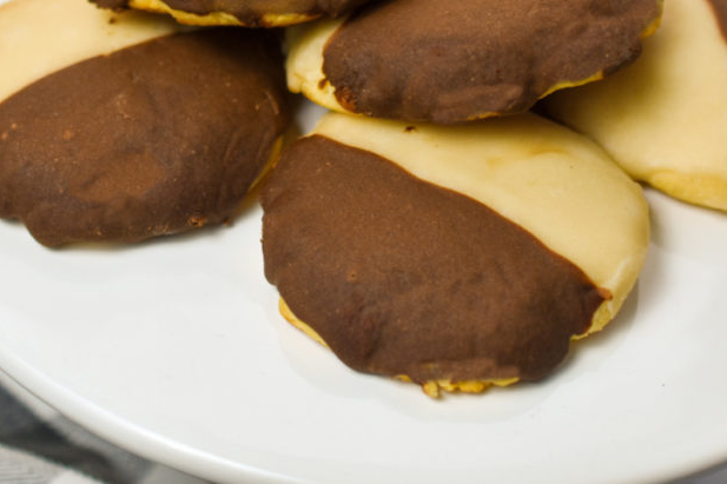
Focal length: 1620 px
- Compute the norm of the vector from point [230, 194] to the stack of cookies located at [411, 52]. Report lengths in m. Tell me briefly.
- Straight-line distance, point [230, 194] to the stack of cookies located at [411, 52]: 0.048 m.
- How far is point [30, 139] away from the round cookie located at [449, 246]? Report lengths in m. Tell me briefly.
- The distance from point [30, 139] to the round cookie located at [449, 246] is 0.089 m.
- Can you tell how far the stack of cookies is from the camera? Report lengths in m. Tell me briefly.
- Along the camera's viewing axis, the stack of cookies is 0.312 m out.
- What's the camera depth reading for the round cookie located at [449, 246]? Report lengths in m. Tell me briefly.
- The distance from the camera to the round cookie located at [449, 246] is 0.304 m.
